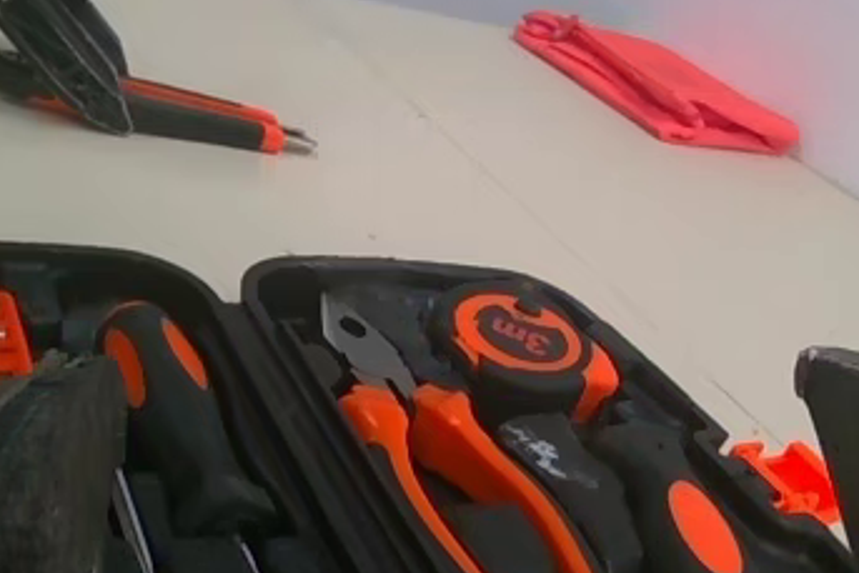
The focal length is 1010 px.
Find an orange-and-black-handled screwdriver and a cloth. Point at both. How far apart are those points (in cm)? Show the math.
Orange-and-black-handled screwdriver: at (179, 421), depth ≈ 25.6 cm
Cloth: at (652, 83), depth ≈ 76.1 cm
Difference across the image ≈ 32.6 cm
Depth difference = 76.1 - 25.6 = 50.5 cm
Distance = sqrt(difference across the image^2 + depth difference^2) = sqrt(32.6^2 + 50.5^2) = 60.1 cm
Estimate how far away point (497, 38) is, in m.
0.86
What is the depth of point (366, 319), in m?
0.34
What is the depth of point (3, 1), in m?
0.41
